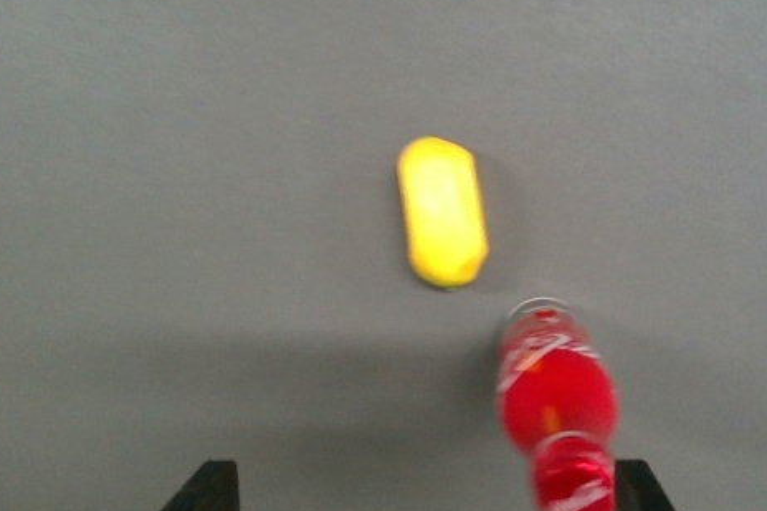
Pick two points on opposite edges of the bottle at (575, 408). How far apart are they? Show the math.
Actual size ≈ 4.4 cm
Endpoints: (509, 436), (615, 392)
Size in pixels = √((615 - 509)² + (436 - 392)²) = 115 px
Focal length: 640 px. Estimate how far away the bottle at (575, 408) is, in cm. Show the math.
Distance = focal length × actual size / size in pixels = 640 × 4.4 / 115 = 24.5 cm
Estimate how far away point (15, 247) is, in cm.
38.0
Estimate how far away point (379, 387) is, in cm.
38.7
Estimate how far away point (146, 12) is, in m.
0.357
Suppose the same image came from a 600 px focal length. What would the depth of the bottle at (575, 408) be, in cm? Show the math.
Distance = focal length × actual size / size in pixels = 600 × 4.4 / 115 = 23.0 cm
